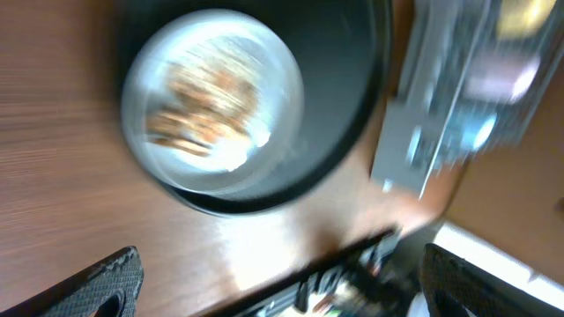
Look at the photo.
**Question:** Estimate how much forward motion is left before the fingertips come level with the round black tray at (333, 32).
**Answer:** Something like 31.7 cm.

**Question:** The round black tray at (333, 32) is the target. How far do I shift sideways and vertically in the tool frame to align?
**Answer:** Move 6.2 cm right and 5.9 cm up.

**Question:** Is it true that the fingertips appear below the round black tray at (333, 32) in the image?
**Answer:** Yes.

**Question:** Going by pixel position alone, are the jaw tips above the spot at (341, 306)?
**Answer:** Yes.

